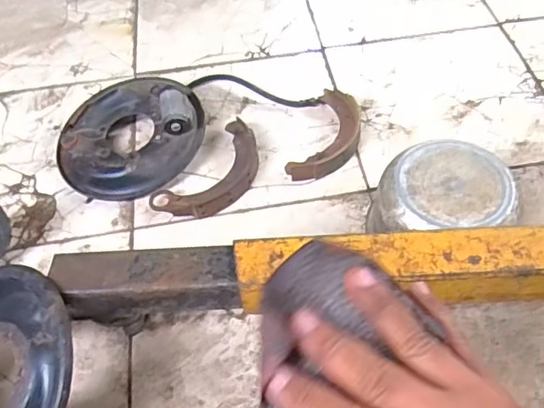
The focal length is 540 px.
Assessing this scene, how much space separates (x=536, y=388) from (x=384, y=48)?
738mm

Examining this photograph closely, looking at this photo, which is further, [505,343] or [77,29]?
[77,29]

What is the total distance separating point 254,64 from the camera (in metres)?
1.15

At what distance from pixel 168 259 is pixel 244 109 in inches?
18.33

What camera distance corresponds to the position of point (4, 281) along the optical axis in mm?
703

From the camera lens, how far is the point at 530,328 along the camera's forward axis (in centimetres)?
75.2

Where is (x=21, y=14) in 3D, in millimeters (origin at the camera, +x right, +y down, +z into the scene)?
(-577, -437, 1296)

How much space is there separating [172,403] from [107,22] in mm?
887

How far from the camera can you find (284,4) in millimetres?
1250

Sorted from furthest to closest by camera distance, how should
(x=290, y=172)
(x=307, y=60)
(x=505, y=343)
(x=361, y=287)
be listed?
(x=307, y=60), (x=290, y=172), (x=505, y=343), (x=361, y=287)

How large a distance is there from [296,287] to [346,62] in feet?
3.04

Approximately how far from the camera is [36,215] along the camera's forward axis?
0.95 metres

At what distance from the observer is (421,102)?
1.04m

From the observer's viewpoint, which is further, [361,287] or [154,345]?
[154,345]

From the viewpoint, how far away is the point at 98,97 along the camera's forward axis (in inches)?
41.19

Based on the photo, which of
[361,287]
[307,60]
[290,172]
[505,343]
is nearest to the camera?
[361,287]

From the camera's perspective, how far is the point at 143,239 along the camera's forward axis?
0.90 metres

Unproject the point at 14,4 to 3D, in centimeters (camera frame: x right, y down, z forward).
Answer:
(-60.5, -47.1, 132.4)

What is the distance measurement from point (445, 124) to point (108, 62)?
2.309ft

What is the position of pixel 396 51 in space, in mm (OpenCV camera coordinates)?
(262, -320, 1127)

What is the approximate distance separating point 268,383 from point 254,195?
70.1 cm

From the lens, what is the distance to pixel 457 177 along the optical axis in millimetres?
767
